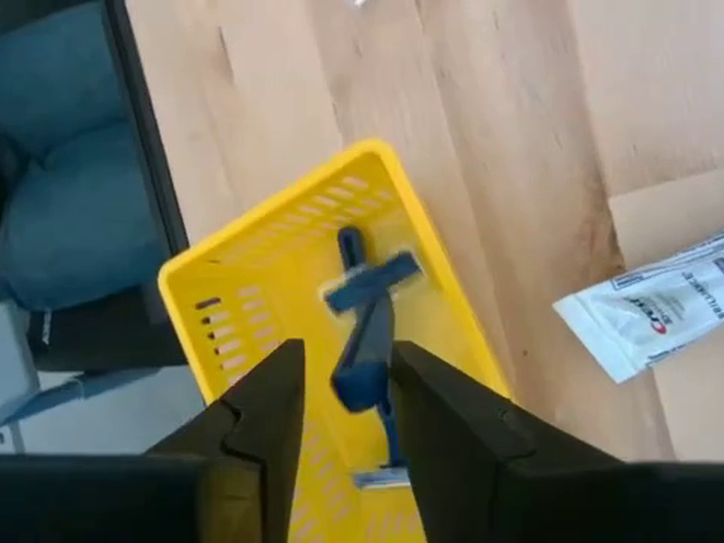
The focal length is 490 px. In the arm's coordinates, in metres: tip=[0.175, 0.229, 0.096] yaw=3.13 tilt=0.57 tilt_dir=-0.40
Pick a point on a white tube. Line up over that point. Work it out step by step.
White tube: at (684, 297)
Where the gripper would land: (466, 286)
Gap right in the image ≈ 0.069 m
Gap up in the image ≈ 0.006 m (measured parallel to the ground, though from here the point appears below the landing spot)
Image right, in the arm's axes = (cos(yaw), sin(yaw)) = (cos(3.13), sin(3.13)) = (-1.000, 0.012)
Image up, in the arm's axes = (-sin(yaw), cos(yaw)) = (-0.012, -1.000)
Move = gap right × image right + gap up × image up = 0.069 × (-1.000, 0.012) + 0.006 × (-0.012, -1.000) = (-0.069, -0.005) m
Target = tip + move = (0.175, 0.229) + (-0.069, -0.005) = (0.106, 0.224) m
Distance to move = √((-0.069)² + (-0.005)²) = 0.069 m
Lined up already (within 0.02 m)? 0.069 ≥ 0.02, so no
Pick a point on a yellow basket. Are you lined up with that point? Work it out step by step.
Yellow basket: at (227, 309)
Where the gripper would land: (466, 286)
Gap right in the image ≈ -0.093 m
Gap up in the image ≈ -0.013 m
Image right, in the arm's axes = (cos(yaw), sin(yaw)) = (cos(3.13), sin(3.13)) = (-1.000, 0.012)
Image up, in the arm's axes = (-sin(yaw), cos(yaw)) = (-0.012, -1.000)
Move = gap right × image right + gap up × image up = -0.093 × (-1.000, 0.012) + (-0.013) × (-0.012, -1.000) = (0.093, 0.012) m
Target = tip + move = (0.175, 0.229) + (0.093, 0.012) = (0.268, 0.241) m
Distance to move = √(0.093² + 0.012²) = 0.094 m
Lined up (within 0.02 m)? 0.094 ≥ 0.02, so no
